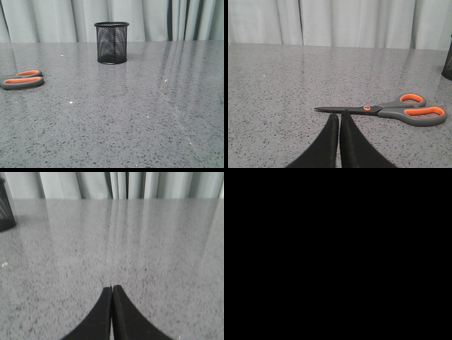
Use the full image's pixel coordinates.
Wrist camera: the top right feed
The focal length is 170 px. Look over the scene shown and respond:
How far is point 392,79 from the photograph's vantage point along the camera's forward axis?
1.279ft

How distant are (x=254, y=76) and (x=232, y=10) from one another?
0.32m

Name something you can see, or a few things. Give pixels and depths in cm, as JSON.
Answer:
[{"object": "whole scissors", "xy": [392, 110], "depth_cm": 26.3}]

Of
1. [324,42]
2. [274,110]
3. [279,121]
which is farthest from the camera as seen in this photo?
[324,42]

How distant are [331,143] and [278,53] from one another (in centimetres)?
48.7

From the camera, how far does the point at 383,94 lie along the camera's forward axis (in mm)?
326

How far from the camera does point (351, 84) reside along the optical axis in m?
0.36

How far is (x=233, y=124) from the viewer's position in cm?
23.4

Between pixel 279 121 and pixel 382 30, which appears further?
pixel 382 30

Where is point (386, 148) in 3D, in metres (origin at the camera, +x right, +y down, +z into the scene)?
(0.055, 0.085, 0.207)

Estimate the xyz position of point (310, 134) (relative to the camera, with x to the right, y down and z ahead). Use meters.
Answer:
(-0.039, 0.074, 0.222)

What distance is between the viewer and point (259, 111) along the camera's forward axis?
26.1 centimetres

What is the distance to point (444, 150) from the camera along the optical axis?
0.684 feet

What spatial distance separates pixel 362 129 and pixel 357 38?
427 millimetres

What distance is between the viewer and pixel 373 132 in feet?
0.76

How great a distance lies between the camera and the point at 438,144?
0.716 ft

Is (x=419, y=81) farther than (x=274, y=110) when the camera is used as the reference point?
Yes

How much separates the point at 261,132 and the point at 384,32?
1.717 ft
